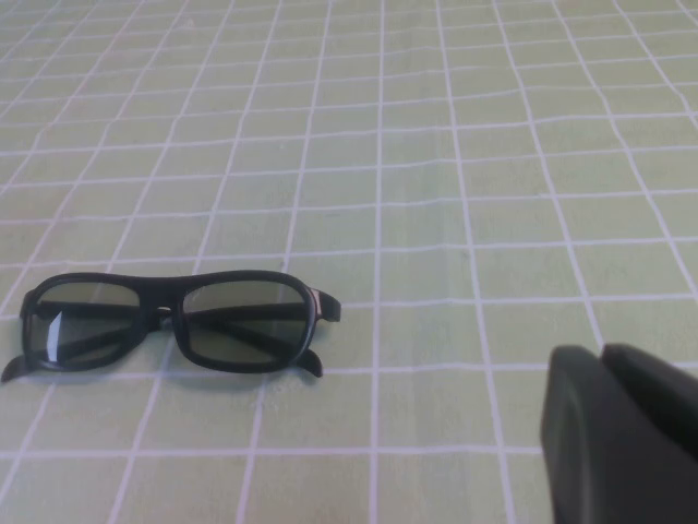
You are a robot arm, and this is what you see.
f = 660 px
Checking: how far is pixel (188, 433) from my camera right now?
About 290 mm.
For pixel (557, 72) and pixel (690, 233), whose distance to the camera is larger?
Pixel (557, 72).
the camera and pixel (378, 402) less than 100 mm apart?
No.
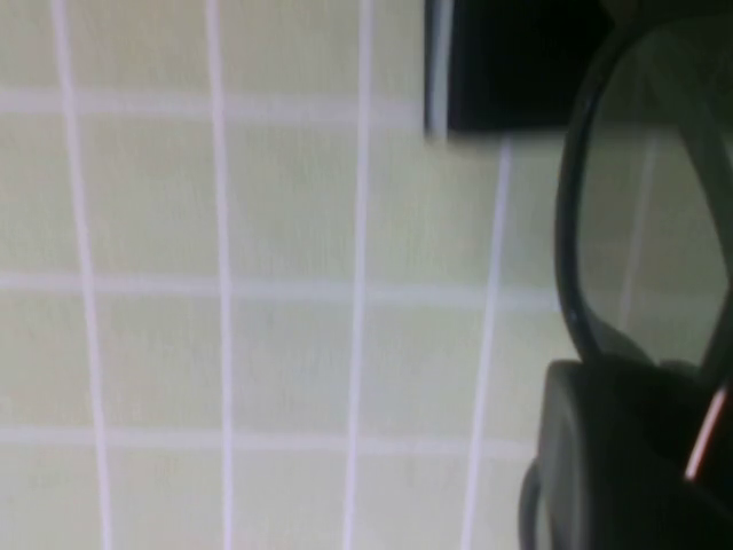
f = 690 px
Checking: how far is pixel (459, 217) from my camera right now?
About 216 mm.
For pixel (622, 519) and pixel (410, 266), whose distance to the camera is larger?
Pixel (410, 266).
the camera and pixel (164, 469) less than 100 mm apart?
No.
